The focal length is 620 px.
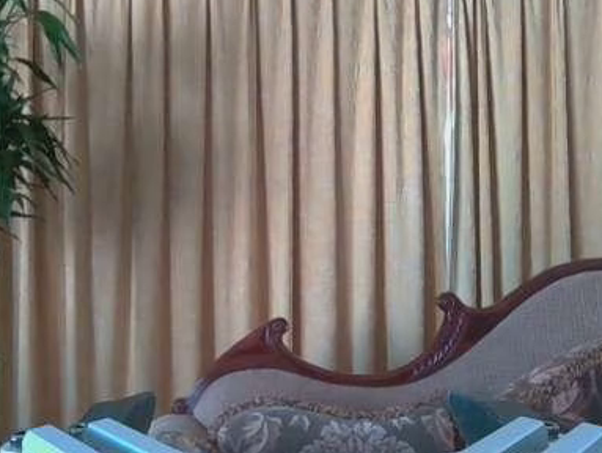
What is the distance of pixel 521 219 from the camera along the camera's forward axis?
2.653m

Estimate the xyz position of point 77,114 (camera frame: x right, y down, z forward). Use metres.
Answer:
(-0.929, -0.467, 2.559)

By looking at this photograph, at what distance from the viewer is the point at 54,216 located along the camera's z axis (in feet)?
8.305

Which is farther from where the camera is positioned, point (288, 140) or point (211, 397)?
point (288, 140)

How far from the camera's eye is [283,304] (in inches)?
99.99

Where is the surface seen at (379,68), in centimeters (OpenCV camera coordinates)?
(32.5, -65.6, 263.7)

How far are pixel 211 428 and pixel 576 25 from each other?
2.252 meters

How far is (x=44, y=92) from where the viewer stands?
2.552 m

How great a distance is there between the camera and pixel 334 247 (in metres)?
2.551

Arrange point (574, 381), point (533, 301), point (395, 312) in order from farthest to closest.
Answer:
point (395, 312) > point (533, 301) > point (574, 381)

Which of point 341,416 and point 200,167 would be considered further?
point 200,167

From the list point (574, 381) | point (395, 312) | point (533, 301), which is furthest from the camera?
point (395, 312)

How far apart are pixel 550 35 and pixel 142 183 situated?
183.5 cm

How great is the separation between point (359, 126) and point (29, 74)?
1.382m

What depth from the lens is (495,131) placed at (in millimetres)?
2664

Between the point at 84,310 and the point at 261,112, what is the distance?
1102 mm

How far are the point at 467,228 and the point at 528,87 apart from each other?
66.9cm

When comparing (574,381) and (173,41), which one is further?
(173,41)

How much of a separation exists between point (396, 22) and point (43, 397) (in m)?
2.134

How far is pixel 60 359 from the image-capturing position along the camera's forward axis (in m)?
2.486

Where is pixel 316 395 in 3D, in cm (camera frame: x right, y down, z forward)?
(4.8, 52.3, 189.1)

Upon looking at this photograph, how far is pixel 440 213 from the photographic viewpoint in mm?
2590

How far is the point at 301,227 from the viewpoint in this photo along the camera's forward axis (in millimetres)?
2576
